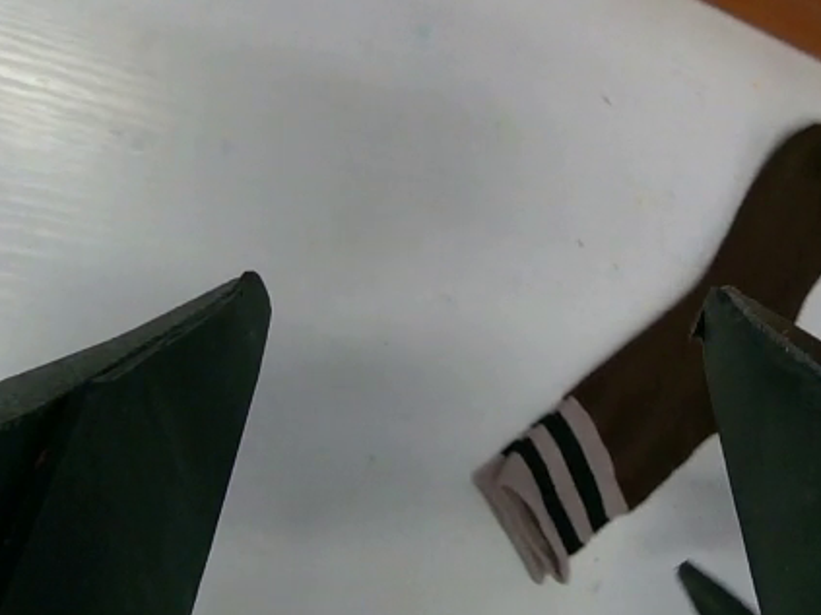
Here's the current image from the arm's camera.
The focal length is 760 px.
Decreasing the gripper's distance from the sock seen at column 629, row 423 requires a lateral move to the right.
Direction to move the gripper sideways, toward the striped cuff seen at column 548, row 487: right.
